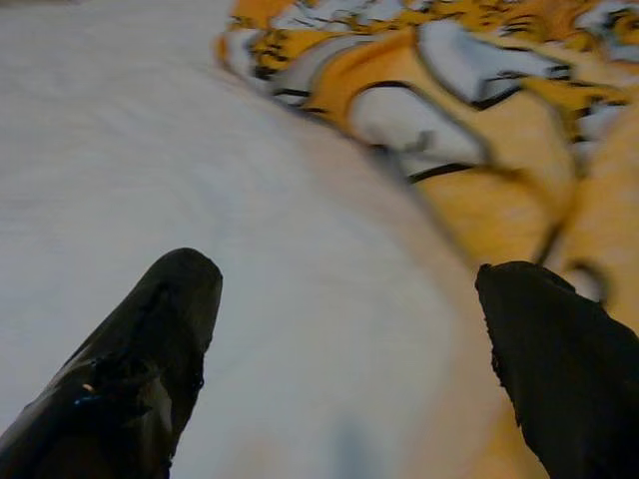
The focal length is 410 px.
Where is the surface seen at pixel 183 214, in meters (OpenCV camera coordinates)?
(-0.116, -0.021, 0.343)

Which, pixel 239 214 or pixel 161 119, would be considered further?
pixel 161 119

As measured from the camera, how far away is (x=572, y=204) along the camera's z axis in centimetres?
23.0

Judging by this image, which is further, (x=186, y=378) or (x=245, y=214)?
(x=245, y=214)

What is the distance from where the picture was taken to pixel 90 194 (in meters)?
0.381

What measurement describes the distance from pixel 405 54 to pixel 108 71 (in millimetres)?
514

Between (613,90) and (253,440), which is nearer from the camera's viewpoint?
(253,440)

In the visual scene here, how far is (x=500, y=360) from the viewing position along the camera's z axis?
0.305 feet

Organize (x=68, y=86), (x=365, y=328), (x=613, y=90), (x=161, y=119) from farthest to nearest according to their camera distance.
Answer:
(x=68, y=86) → (x=161, y=119) → (x=613, y=90) → (x=365, y=328)

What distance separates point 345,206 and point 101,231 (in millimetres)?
206

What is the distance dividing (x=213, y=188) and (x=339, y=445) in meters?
0.243

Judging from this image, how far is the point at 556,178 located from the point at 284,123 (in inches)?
10.95

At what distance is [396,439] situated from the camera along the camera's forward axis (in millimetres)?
203

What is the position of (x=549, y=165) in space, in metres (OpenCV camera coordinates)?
(0.137, -0.044, 0.241)

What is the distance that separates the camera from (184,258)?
0.093m

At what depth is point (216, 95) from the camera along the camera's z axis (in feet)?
1.657

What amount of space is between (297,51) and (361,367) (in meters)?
0.330

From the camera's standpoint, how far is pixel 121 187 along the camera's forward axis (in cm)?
38.3

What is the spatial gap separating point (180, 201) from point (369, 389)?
233 millimetres

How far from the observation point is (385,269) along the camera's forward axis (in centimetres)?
27.6

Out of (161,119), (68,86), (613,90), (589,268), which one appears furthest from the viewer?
(68,86)

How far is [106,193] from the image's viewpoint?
37.9cm

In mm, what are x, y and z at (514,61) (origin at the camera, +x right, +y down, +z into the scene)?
(168, -154, 348)
